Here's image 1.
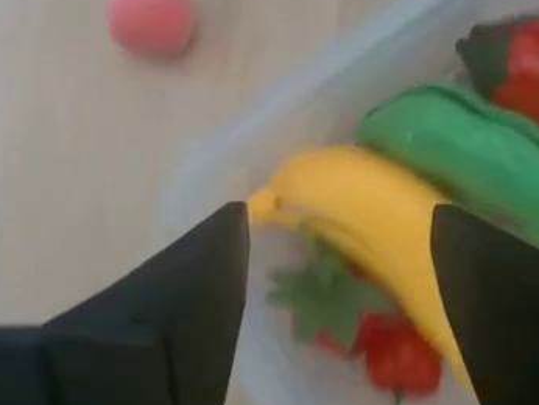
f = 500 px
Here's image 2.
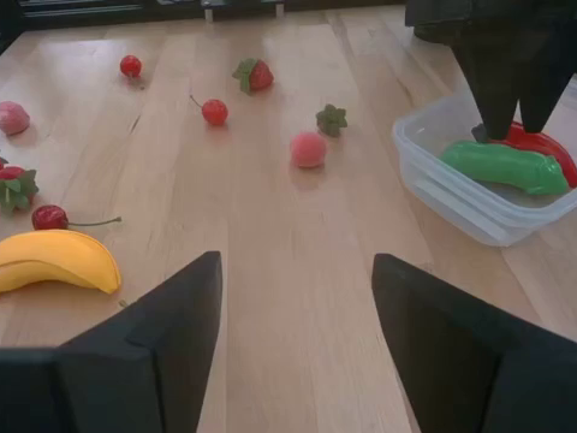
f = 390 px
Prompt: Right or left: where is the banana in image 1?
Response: right

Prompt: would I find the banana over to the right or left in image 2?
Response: left

